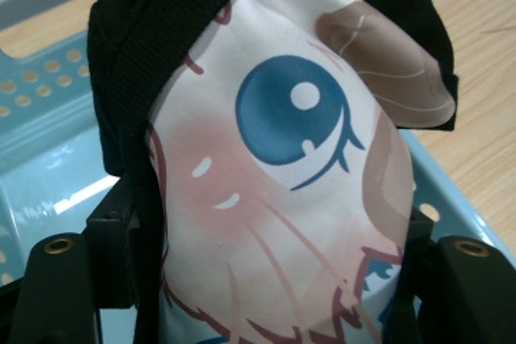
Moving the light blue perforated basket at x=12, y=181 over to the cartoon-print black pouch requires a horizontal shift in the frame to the right.
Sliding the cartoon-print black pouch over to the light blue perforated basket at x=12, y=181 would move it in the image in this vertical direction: down.
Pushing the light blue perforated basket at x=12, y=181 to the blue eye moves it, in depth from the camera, closer
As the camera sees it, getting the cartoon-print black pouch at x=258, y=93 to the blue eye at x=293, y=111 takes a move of 0.6 cm to the right, 0.3 cm down and 0.0 cm forward.
